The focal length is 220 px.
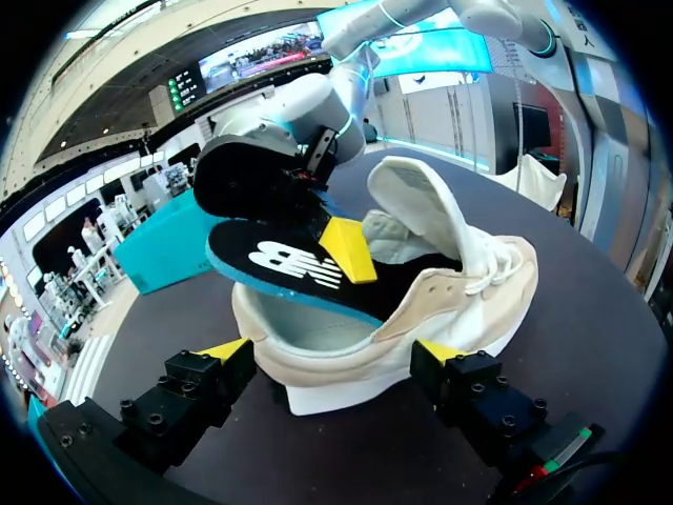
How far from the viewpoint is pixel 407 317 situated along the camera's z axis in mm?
110

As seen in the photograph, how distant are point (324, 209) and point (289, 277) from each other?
56 millimetres

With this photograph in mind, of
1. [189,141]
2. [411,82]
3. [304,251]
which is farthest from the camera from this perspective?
[189,141]

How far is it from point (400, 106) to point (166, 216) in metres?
5.425

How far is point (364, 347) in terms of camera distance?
0.363 feet

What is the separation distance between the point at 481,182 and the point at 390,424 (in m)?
0.540

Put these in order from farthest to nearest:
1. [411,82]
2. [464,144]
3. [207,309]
1. [411,82]
2. [464,144]
3. [207,309]

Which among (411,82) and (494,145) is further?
(411,82)

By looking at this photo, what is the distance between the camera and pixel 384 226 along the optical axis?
0.165m

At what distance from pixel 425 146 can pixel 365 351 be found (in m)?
4.985

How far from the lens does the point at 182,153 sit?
17.332ft

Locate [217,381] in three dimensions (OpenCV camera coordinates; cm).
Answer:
(-4.5, 4.7, 6.7)

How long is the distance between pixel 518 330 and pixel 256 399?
0.882 ft

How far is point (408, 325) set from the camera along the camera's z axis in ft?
0.367

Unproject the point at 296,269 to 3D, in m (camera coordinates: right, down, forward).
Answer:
(-0.018, 0.006, 0.107)

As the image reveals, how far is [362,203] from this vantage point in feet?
1.549

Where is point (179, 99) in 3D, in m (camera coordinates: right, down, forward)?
(-4.910, -5.023, 4.378)

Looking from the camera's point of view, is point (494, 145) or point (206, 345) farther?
point (494, 145)

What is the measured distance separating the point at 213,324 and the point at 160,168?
8.261 m

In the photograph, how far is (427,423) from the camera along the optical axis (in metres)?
0.126

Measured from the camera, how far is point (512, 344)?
0.148 metres

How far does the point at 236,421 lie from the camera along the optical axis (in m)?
0.155
